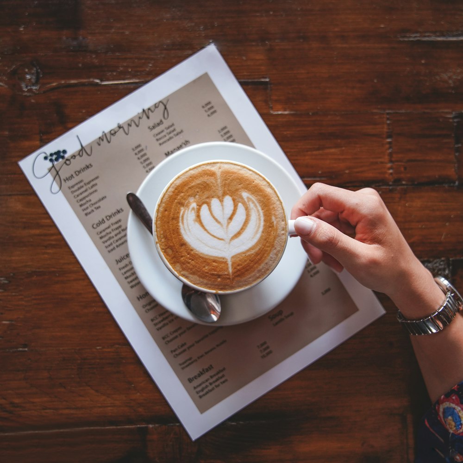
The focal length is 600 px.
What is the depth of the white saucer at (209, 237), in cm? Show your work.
Edges: (218, 142), (219, 325)
Actual size ≈ 15.7 cm
Size in the image = √((219 − 218)² + (325 − 142)²) = 183 px
Depth = focal length × actual size ÷ size in the image = 600 × 15.7 ÷ 183 = 51.5 cm
